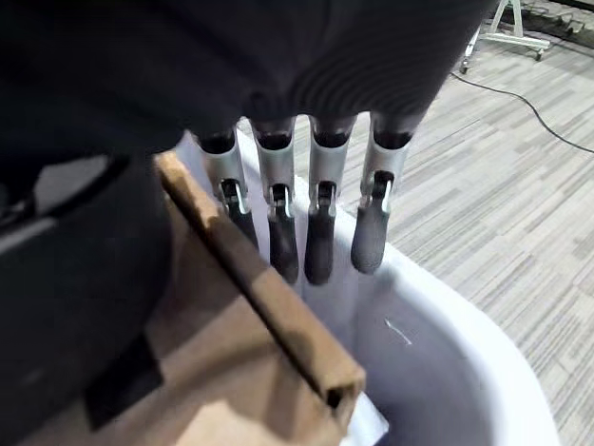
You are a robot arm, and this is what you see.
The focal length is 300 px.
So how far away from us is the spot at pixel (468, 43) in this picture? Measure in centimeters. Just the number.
7
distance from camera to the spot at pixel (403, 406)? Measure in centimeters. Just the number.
16
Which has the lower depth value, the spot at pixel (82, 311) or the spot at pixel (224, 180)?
spot at pixel (82, 311)
